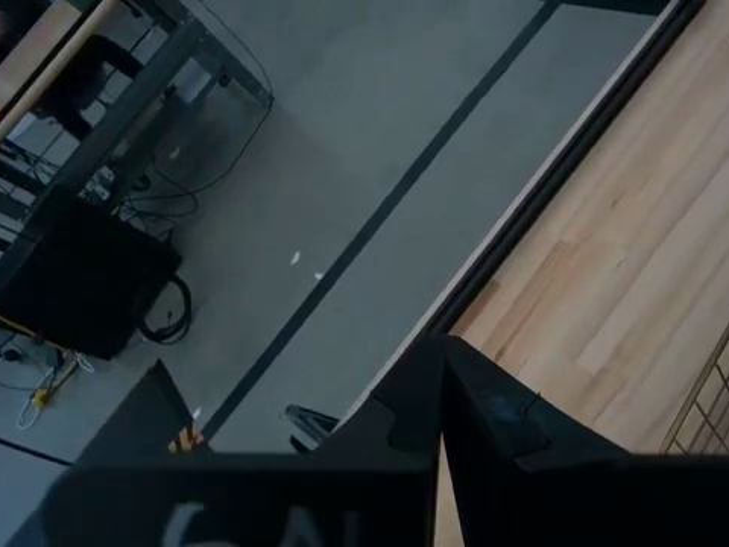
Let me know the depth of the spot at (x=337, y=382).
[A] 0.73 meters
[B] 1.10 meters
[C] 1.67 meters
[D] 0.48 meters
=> C
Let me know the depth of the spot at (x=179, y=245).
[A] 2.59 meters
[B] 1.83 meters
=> A
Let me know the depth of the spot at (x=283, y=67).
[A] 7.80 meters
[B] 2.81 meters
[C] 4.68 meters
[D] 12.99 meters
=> B
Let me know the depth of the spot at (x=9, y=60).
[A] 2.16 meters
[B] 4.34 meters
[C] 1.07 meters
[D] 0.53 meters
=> A
